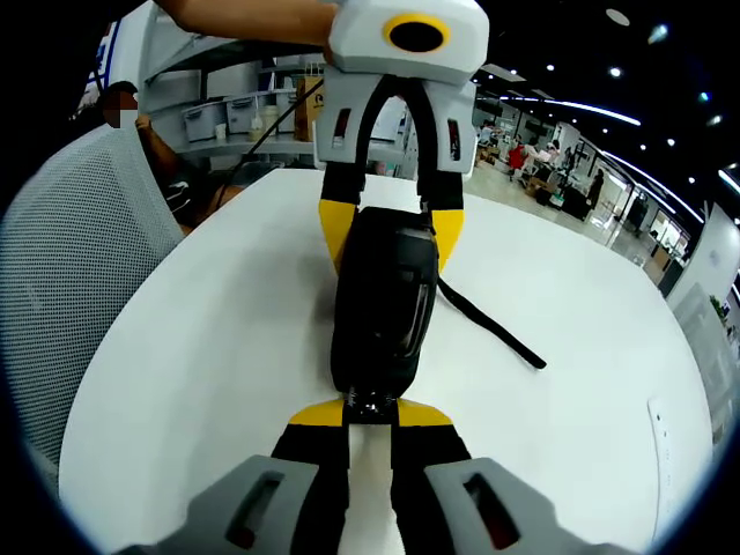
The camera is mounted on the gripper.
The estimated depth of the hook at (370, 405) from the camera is 0.110 m.
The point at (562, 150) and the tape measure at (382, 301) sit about 6.181 m from each other.
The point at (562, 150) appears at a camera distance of 3.587 m.
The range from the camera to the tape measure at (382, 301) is 0.105 m.
